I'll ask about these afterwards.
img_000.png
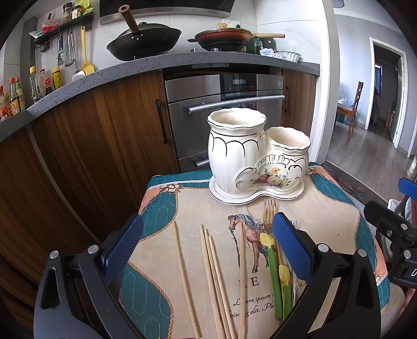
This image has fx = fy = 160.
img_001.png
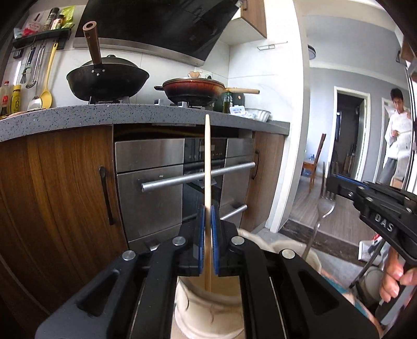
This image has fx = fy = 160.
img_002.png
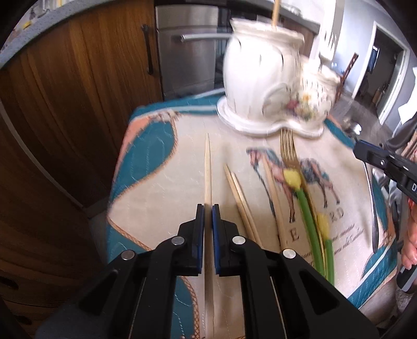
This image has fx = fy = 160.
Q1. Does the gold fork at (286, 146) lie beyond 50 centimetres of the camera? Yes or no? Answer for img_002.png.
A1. No.

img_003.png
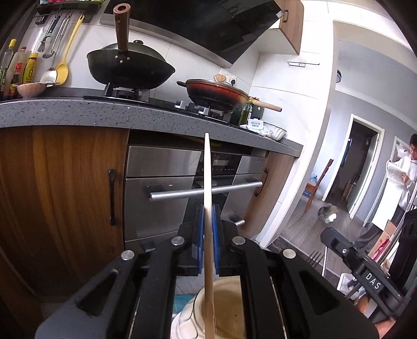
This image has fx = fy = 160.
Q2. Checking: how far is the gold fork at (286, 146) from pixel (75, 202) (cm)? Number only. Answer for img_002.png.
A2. 71.0

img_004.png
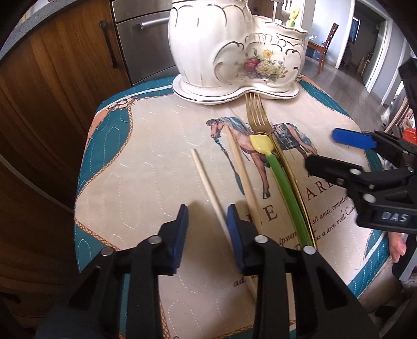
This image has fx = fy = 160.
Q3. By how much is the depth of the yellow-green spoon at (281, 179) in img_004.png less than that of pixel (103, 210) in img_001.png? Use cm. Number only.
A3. 18.9

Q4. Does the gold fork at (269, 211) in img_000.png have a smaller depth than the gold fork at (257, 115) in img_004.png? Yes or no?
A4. No.

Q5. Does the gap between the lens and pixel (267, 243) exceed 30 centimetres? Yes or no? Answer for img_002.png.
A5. No.

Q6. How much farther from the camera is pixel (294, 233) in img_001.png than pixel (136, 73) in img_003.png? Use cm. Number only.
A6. 70.8

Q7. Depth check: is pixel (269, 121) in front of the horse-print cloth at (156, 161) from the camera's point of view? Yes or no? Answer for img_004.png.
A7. No.

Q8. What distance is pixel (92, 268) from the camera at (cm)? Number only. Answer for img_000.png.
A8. 4.9

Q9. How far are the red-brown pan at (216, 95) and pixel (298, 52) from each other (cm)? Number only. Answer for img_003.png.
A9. 89.5

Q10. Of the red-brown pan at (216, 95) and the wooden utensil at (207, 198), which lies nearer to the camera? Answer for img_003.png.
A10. wooden utensil

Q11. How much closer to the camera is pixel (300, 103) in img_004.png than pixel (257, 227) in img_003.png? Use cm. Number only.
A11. 85.6

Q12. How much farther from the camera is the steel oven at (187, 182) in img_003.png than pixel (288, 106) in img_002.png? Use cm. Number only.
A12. 28.2

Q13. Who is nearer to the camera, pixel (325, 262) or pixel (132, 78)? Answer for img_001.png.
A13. pixel (132, 78)

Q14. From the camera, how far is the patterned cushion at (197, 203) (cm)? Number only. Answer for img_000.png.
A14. 28.6

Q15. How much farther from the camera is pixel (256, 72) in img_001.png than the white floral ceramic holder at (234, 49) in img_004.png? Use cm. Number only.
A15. 92.0

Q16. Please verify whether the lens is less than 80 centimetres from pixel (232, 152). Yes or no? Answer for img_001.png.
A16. Yes.

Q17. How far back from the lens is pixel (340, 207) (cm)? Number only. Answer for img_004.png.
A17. 12.0

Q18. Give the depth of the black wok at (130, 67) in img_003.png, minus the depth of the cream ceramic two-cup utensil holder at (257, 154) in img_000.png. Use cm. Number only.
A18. 15.5

